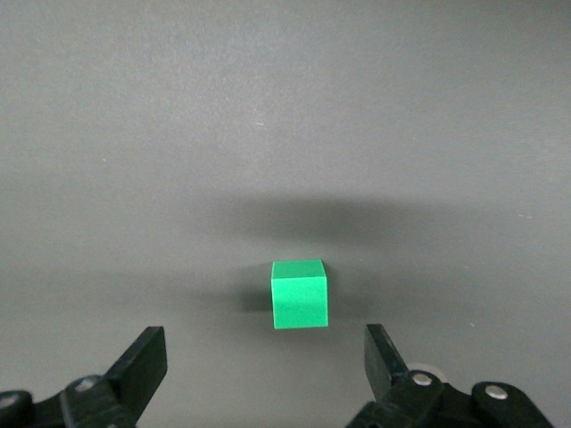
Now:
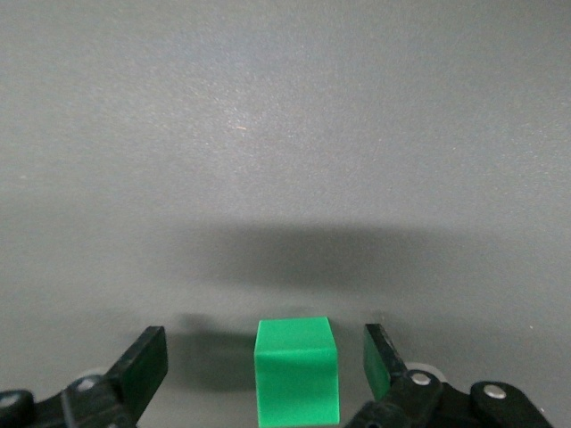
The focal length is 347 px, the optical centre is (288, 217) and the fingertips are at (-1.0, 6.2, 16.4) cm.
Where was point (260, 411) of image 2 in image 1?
[275, 316]
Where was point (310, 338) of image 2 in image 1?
[309, 271]
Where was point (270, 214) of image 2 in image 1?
[280, 186]
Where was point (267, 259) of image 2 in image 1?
[277, 219]
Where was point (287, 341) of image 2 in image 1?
[293, 272]
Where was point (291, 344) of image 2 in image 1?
[296, 274]
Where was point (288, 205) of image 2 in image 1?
[294, 180]
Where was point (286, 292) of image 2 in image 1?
[292, 242]
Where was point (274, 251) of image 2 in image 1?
[283, 213]
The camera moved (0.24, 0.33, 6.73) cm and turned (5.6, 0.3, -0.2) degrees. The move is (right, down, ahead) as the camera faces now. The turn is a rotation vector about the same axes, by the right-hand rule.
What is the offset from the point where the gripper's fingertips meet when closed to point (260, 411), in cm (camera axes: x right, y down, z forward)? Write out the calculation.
In image 1: (275, 316)
Lens distortion: small
Corrected for the turn = (275, 316) rotated by (-5.6, -0.3, 0.2) degrees = (272, 354)
Shift in y = 354 - 411 = -57 px
Pixels from centre = 354 - 217 = 137 px
Depth = (focal length × move down - pixels from centre × move ahead) / shift = (347 × 0.33 - 137 × 6.73) / (-57) = (114.51 - 922.01) / (-57) = -807.5 / (-57) = 14.2 cm
Right of the camera = (x - centre x) × depth / focal length = (260 - 288) × 14.2 / 347 = -1.1 cm
Down from the camera = (y - centre y) × depth / focal length = (411 - 217) × 14.2 / 347 = 7.9 cm
Offset = (right, down, depth) - fingertips = (-1.1, 7.9, 14.2) - (-1.0, 6.2, 16.4) = (-0.1, 1.7, -2.2) cm
If I closed now, would that point be between the fingertips? maybe
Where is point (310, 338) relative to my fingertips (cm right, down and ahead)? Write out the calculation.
In image 1: (309, 271)
Lens distortion: small
Corrected for the turn = (309, 271) rotated by (-5.6, -0.3, 0.2) degrees = (307, 306)
Shift in y = 306 - 338 = -32 px
Pixels from centre = 306 - 217 = 89 px
Depth = (focal length × move down - pixels from centre × move ahead) / shift = (347 × 0.33 - 89 × 6.73) / (-32) = (114.51 - 598.97) / (-32) = -484.46 / (-32) = 15.1 cm
Right of the camera = (x - centre x) × depth / focal length = (310 - 288) × 15.1 / 347 = 1.0 cm
Down from the camera = (y - centre y) × depth / focal length = (338 - 217) × 15.1 / 347 = 5.3 cm
Offset = (right, down, depth) - fingertips = (1.0, 5.3, 15.1) - (-1.0, 6.2, 16.4) = (2.0, -0.9, -1.3) cm
If I closed now, would that point be between the fingertips? maybe
